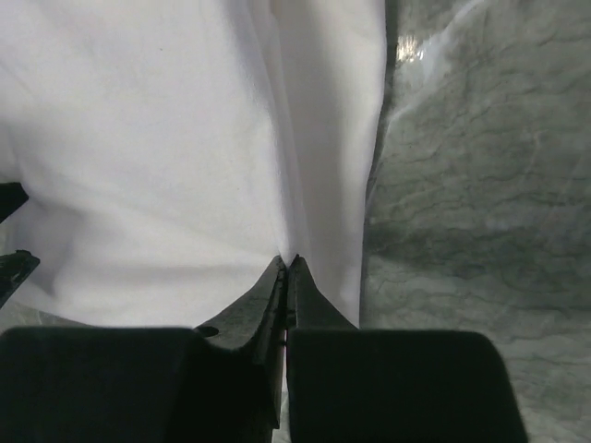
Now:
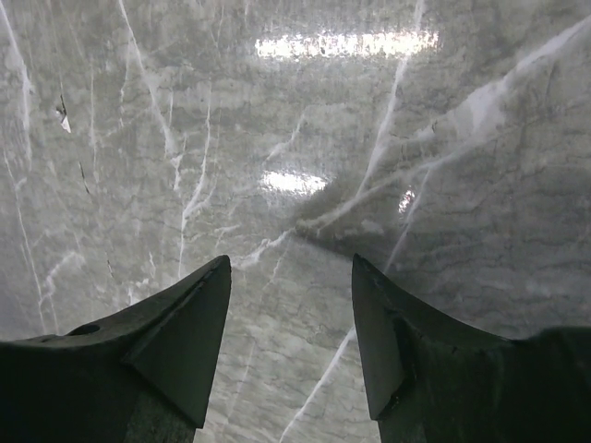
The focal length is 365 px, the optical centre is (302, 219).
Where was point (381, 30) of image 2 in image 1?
out of view
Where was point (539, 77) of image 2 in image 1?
[475, 26]
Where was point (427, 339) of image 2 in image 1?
on the gripper
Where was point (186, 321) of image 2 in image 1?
on the gripper
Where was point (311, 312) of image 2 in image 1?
hidden
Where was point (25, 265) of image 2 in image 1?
hidden
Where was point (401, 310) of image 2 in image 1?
on the gripper
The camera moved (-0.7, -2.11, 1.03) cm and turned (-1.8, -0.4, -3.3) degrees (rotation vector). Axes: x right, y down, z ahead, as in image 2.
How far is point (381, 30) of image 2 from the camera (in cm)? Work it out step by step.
Same point in image 1: out of view, so can't triangulate
Depth by eye ≈ 11.3 cm
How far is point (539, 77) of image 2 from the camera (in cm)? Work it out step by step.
Same point in image 1: (475, 26)
Lens distortion: small
Corrected for the turn = (475, 26) rotated by (1.8, 0.4, 3.3) degrees = (493, 21)
Shift in y = 21 - 77 = -56 px
Pixels from centre = 21 - 219 = -198 px
Depth = (focal length · move down - pixels from centre · move ahead) / shift = (365 · (-2.11) - (-198) · 1.03) / (-56) = (-770.15 - (-203.94)) / (-56) = -566.21 / (-56) = 10.1 cm
